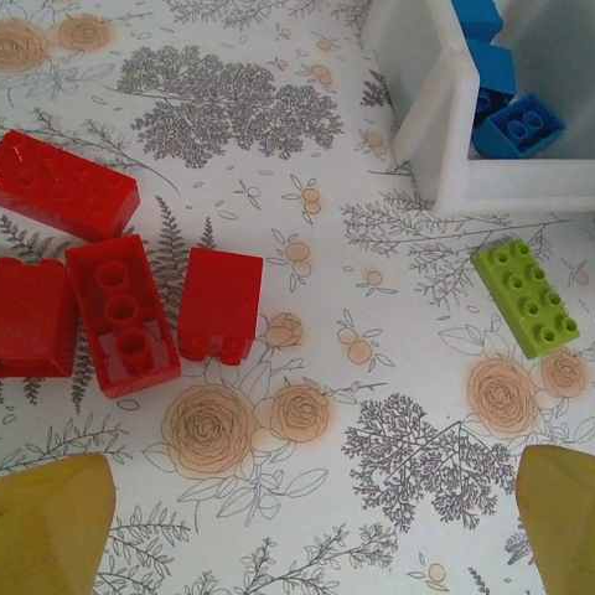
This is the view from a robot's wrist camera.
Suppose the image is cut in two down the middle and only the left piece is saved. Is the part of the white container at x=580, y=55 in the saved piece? No.
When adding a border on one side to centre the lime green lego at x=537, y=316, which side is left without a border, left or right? Left.
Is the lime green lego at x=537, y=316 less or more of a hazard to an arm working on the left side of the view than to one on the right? Less.
